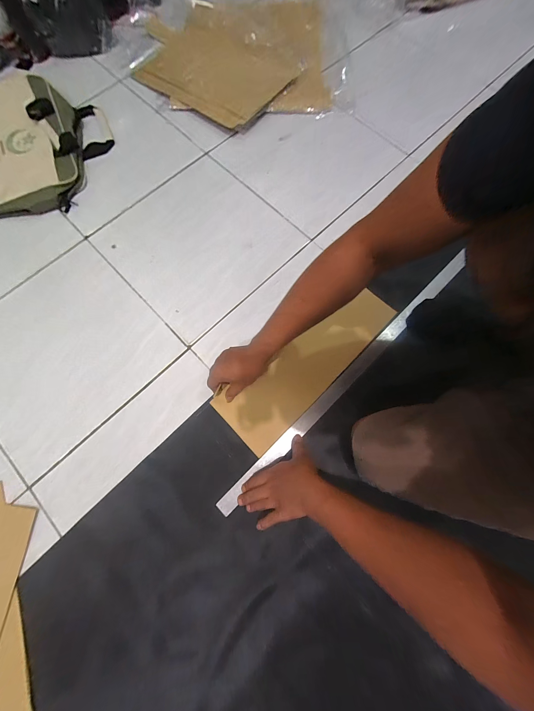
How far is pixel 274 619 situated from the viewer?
417mm

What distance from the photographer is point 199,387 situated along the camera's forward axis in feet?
1.633

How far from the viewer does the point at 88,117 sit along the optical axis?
646 millimetres

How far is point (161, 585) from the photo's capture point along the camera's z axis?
1.401ft

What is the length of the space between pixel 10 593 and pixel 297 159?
44.24 inches

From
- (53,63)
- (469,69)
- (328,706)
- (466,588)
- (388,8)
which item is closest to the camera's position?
(466,588)

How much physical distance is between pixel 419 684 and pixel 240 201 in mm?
1026

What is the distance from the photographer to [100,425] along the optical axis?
0.477 m

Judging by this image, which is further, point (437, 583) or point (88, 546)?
point (88, 546)

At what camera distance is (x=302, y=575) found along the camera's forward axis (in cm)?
43.8

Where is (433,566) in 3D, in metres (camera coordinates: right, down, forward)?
(0.147, 0.186, 0.208)

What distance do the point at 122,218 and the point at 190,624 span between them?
0.862 m

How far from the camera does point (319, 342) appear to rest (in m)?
0.512

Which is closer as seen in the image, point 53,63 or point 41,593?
point 41,593

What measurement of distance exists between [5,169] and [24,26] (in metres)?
0.424

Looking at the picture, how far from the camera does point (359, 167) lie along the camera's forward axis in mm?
649

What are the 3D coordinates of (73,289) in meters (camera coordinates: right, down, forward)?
(-0.447, -0.154, 0.545)

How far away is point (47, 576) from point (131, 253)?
2.159ft

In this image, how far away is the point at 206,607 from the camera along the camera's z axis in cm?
41.7

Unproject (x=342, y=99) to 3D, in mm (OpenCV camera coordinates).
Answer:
(231, -780, 718)

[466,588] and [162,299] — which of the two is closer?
[466,588]

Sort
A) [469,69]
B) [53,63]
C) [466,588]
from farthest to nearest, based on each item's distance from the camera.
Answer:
[469,69] → [53,63] → [466,588]

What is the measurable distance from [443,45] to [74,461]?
1.856 m
